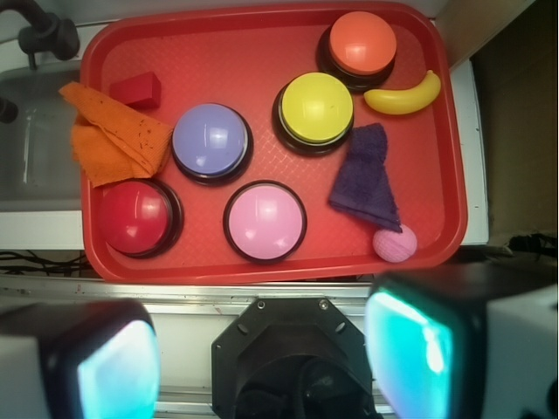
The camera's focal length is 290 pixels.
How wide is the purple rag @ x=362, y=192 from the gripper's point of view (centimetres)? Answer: Somewhere near 5.3 centimetres.
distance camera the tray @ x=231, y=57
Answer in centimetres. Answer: About 32.2 centimetres from the camera.
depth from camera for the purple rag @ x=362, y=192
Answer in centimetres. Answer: Looks like 29.1 centimetres.
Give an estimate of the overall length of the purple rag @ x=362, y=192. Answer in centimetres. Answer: Approximately 9.1 centimetres.
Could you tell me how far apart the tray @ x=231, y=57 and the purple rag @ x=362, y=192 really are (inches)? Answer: Best guess: 8.3 inches.
